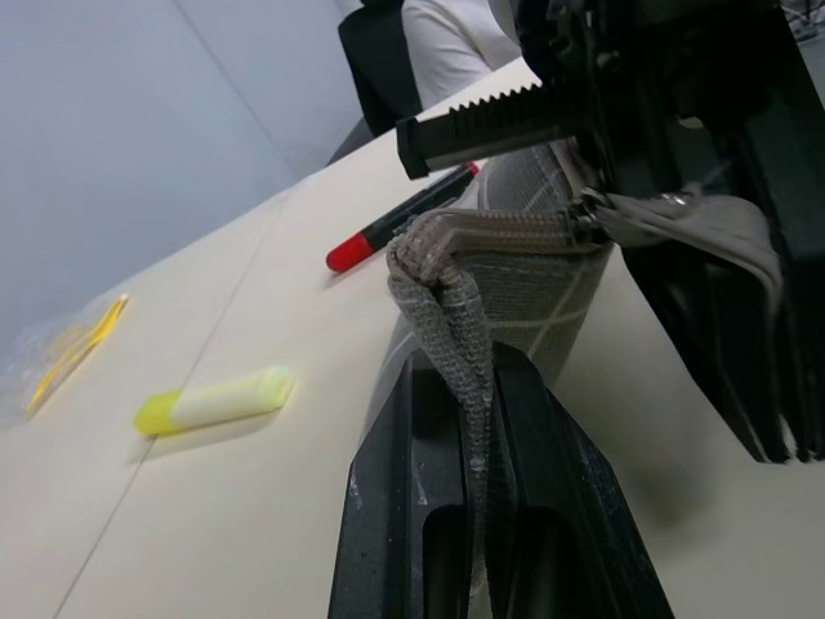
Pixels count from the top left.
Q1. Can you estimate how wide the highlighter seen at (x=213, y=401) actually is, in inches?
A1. 0.9 in.

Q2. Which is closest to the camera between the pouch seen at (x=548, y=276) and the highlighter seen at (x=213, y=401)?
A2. The pouch.

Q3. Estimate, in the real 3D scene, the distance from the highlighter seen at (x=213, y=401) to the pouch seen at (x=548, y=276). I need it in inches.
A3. 10.6 in.

